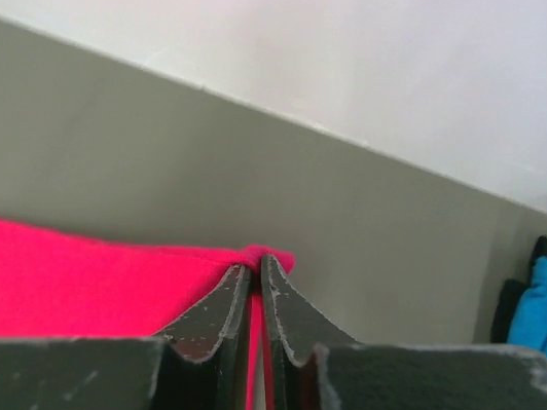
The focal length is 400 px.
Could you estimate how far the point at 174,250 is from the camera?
8.91 inches

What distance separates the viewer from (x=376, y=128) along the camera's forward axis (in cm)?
23.8

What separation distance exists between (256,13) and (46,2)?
5.80 inches

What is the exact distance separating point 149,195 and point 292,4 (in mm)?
131

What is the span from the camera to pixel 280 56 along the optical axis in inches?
8.40

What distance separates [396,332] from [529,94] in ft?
0.433

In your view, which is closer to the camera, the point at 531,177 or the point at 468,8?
the point at 468,8

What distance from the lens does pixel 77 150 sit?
0.805 ft

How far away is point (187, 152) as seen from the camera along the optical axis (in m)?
0.248

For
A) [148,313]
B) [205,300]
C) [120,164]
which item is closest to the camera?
[205,300]

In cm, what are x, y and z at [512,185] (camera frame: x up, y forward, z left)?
(1.1, 23.6, -13.9)

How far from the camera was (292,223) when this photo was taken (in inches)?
9.28

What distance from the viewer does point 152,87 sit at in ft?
0.866

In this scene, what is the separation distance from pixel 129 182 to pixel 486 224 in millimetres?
215

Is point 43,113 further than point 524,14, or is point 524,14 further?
point 43,113

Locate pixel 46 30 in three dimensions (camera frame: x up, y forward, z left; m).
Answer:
(0.120, 0.273, 0.156)

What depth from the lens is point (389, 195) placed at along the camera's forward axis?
9.62 inches

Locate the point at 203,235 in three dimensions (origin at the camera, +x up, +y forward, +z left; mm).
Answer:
(-18, 231, 41)

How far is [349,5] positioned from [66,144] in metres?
0.184

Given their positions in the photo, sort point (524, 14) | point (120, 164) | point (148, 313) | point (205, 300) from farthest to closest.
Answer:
point (120, 164), point (148, 313), point (524, 14), point (205, 300)

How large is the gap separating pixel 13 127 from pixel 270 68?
0.544ft

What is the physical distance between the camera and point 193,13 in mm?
209

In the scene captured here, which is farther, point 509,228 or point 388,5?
point 509,228
